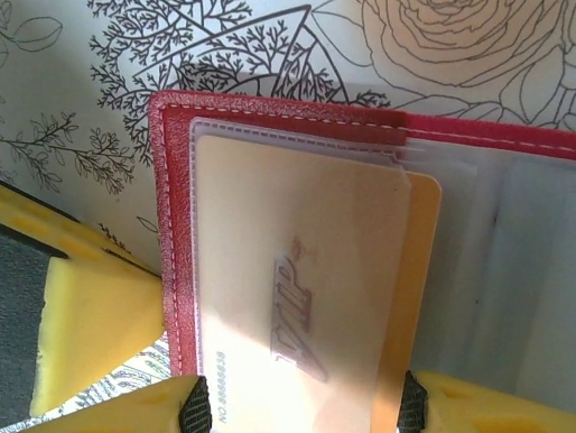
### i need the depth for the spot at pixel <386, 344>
~3.6 inches.

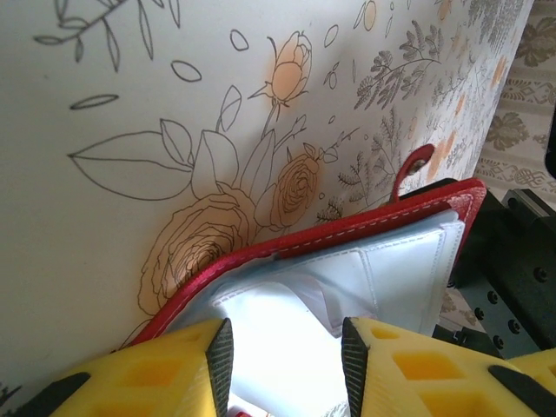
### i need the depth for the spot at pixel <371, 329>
~3.1 inches.

